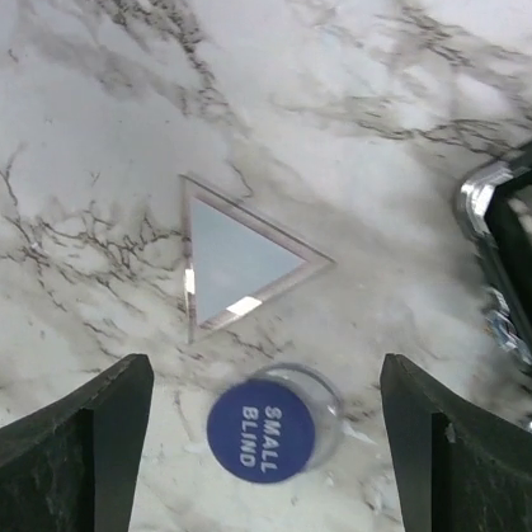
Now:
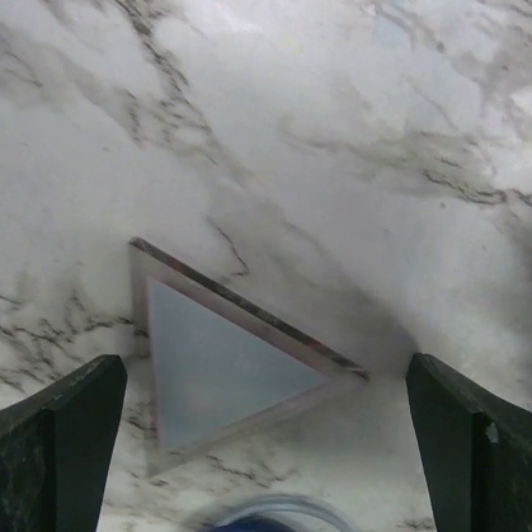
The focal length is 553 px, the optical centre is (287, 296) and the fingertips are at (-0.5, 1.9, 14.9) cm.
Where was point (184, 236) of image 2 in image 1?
[213, 173]
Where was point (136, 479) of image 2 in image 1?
[181, 354]
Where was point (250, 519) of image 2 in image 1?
[259, 381]
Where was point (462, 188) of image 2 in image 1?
[383, 130]
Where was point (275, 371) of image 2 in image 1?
[273, 259]
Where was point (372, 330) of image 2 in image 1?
[334, 230]
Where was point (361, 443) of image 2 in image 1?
[334, 319]
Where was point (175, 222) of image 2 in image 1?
[208, 164]
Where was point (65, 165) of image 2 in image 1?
[143, 133]
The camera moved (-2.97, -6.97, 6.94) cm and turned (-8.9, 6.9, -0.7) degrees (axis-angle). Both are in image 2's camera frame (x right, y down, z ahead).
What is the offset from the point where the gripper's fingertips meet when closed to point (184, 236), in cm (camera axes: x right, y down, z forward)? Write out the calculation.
In image 1: (213, 173)
Lens distortion: small
With the camera's turn undone = (213, 173) rotated by (8.9, -6.9, 0.7) degrees = (140, 73)
Shift in y = 73 − 236 = -163 px
Pixels from centre = 73 − 296 = -223 px
Depth = (focal length × move down − pixels from centre × move ahead) ÷ shift = (553 × (-6.97) − (-223) × 6.94) ÷ (-163) = (-3854.41 − (-1547.62)) ÷ (-163) = -2306.79 ÷ (-163) = 14.2 cm
Right of the camera = (x − centre x) × depth ÷ focal length = (184 − 287) × 14.2 ÷ 553 = -2.6 cm
Down from the camera = (y − centre y) × depth ÷ focal length = (236 − 296) × 14.2 ÷ 553 = -1.5 cm
From the fingertips = (right, down, depth) − fingertips = (-2.6, -1.5, 14.2) − (-0.5, 1.9, 14.9) = (-2.1, -3.4, -0.7) cm
Between the fingers? no
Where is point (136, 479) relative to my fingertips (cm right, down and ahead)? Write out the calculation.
In image 1: (181, 354)
Lens distortion: small
With the camera's turn undone = (181, 354) rotated by (8.9, -6.9, 0.7) degrees = (110, 266)
Shift in y = 266 − 479 = -213 px
Pixels from centre = 266 − 296 = -30 px
Depth = (focal length × move down − pixels from centre × move ahead) ÷ shift = (553 × (-6.97) − (-30) × 6.94) ÷ (-213) = (-3854.41 − (-208.2)) ÷ (-213) = -3646.21 ÷ (-213) = 17.1 cm
Right of the camera = (x − centre x) × depth ÷ focal length = (136 − 287) × 17.1 ÷ 553 = -4.7 cm
Down from the camera = (y − centre y) × depth ÷ focal length = (479 − 296) × 17.1 ÷ 553 = 5.7 cm
From the fingertips = (right, down, depth) − fingertips = (-4.7, 5.7, 17.1) − (-0.5, 1.9, 14.9) = (-4.2, 3.8, 2.2) cm
Between the fingers? no
